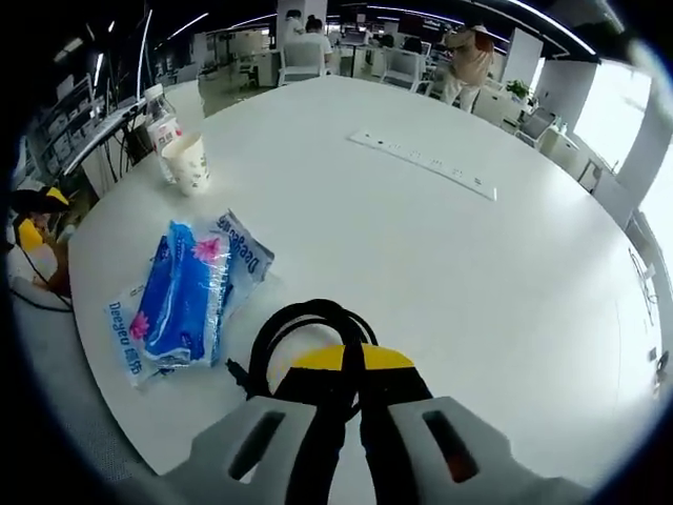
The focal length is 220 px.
Based on this photo, what's the distance between point [363, 186] and point [304, 425]?
a. 16.0 in
b. 11.3 in
b
Based on this photo, what's the distance between point [423, 162] and point [391, 96]?
a. 38.7 in
b. 18.6 in
b
Based on this photo, what's the distance between point [478, 117] and point [445, 138]?
a. 67.3 in
b. 103.5 in
b
How far away from the viewer does point [391, 96] sit?
a. 17.1 in
b. 25.3 in
c. 11.5 in
b
What depth does the camera see point [363, 186] at?
a. 40.1 in
b. 11.8 in
c. 26.7 in
d. 17.7 in
b
Which one is deeper in the image, point [202, 124] or point [478, 117]?
a. point [202, 124]
b. point [478, 117]
b
